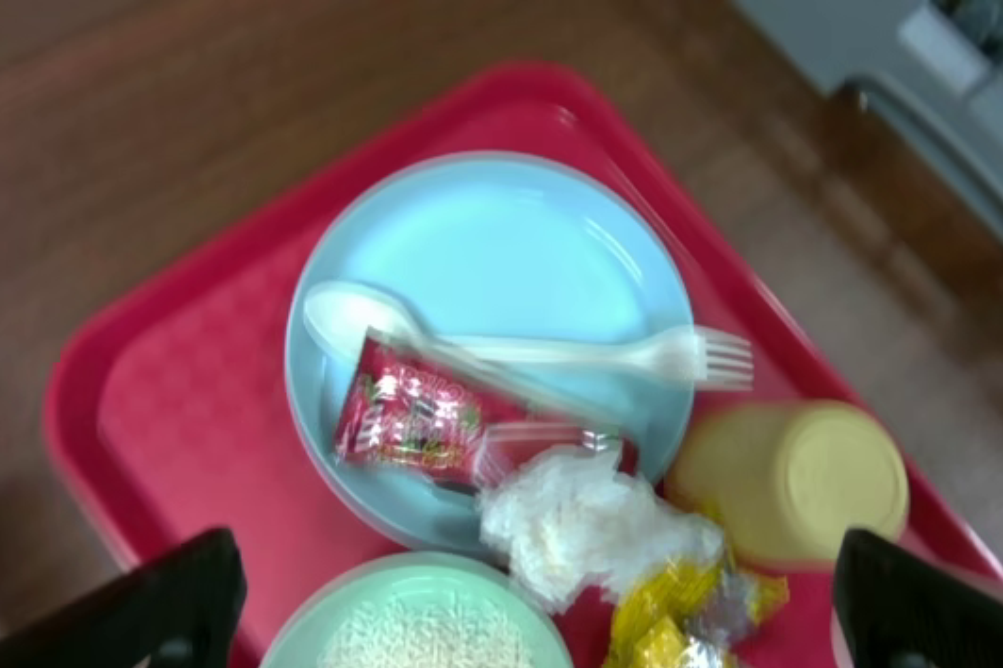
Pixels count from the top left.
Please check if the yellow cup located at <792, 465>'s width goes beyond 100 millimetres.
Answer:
no
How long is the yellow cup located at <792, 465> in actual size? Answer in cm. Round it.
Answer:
about 9 centimetres
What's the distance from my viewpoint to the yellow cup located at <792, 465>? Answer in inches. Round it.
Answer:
about 8 inches
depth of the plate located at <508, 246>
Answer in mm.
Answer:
about 305 millimetres
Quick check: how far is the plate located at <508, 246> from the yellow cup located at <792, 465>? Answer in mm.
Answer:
about 166 millimetres
